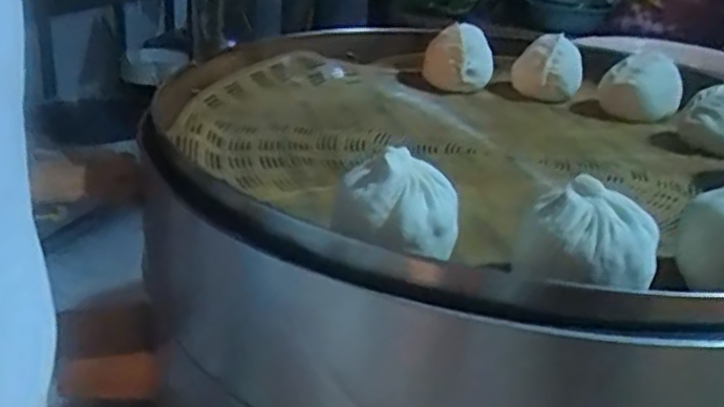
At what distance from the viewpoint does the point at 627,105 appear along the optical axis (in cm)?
62.7

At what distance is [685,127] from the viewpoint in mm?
570

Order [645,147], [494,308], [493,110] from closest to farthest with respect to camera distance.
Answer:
[494,308]
[645,147]
[493,110]

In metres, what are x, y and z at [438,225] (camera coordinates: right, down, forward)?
(0.035, 0.010, 0.334)

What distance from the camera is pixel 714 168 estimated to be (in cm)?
54.1

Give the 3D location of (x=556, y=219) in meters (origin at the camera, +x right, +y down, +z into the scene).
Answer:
(0.086, 0.007, 0.324)

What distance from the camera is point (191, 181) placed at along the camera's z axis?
37.7cm

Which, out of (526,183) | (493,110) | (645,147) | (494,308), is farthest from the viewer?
(493,110)

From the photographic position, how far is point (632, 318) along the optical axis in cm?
29.1

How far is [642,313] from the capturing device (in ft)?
0.959

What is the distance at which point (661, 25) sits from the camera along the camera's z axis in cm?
241.1

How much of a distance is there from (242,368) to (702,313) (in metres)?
0.215

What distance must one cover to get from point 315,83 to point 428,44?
12.3 cm

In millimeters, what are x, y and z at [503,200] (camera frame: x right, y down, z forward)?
(90, -2, 464)

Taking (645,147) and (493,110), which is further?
(493,110)

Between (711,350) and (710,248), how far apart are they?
9.2cm

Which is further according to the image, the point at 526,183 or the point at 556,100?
the point at 556,100

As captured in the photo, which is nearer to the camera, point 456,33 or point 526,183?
point 526,183

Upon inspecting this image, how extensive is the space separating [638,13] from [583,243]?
245.4 cm

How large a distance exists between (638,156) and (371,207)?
30.4 cm

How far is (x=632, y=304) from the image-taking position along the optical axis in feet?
0.956

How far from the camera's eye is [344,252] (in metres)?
0.317

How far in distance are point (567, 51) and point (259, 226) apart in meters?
0.418
